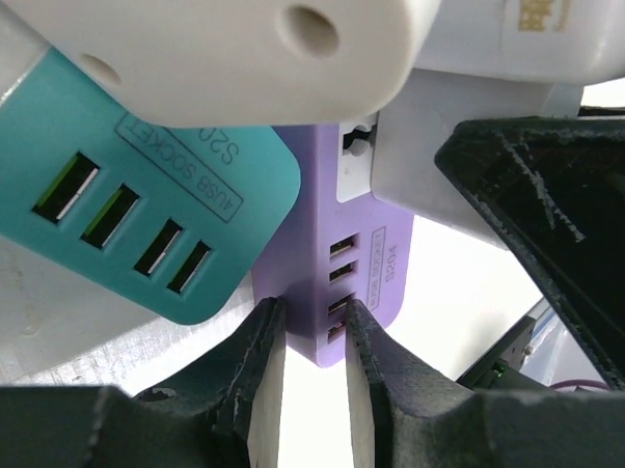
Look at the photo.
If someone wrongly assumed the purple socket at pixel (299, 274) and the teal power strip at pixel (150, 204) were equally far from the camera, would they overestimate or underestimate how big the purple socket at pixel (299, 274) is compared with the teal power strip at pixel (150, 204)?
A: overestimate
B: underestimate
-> B: underestimate
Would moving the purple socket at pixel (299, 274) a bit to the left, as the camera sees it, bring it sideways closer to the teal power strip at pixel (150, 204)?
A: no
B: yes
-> B: yes
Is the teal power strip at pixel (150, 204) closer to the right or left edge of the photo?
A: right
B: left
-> B: left
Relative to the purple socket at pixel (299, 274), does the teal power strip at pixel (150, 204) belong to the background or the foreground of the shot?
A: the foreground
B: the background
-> A: the foreground
